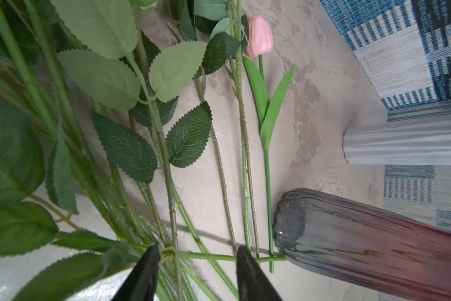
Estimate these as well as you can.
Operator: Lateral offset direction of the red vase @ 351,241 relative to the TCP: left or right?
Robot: Right
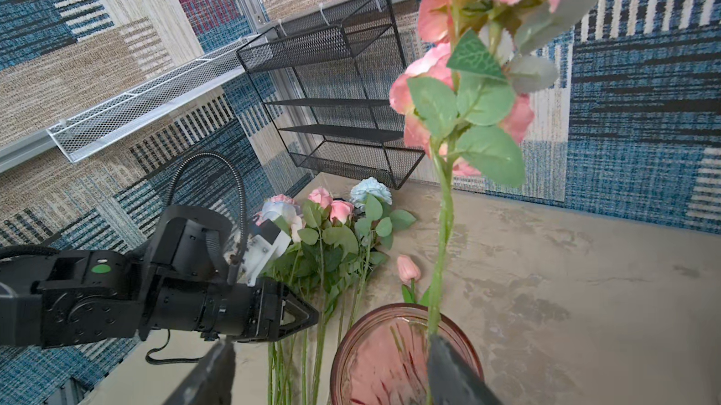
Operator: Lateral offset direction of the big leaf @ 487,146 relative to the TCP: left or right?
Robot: Right
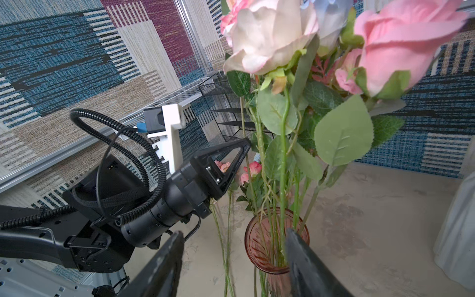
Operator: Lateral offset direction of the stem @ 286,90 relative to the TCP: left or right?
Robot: Right
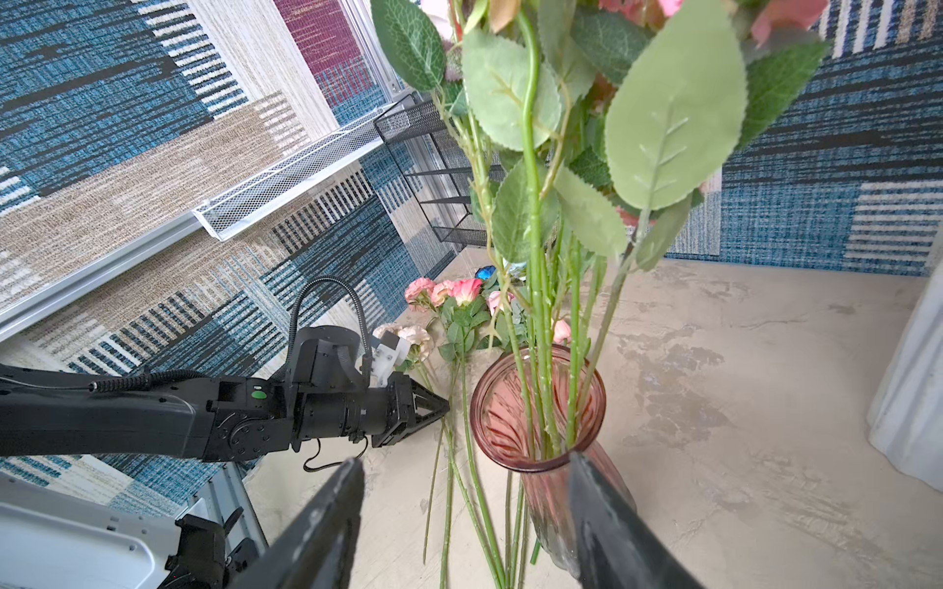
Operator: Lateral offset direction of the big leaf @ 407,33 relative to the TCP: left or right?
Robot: Left
